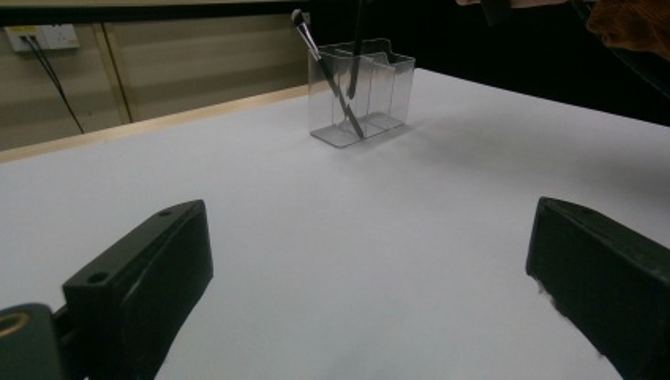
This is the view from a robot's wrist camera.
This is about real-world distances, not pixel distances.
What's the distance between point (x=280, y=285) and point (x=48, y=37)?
Around 135.7 cm
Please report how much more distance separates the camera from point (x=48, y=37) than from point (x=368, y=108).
Around 69.5 cm
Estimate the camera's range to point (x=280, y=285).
Around 22.2 cm
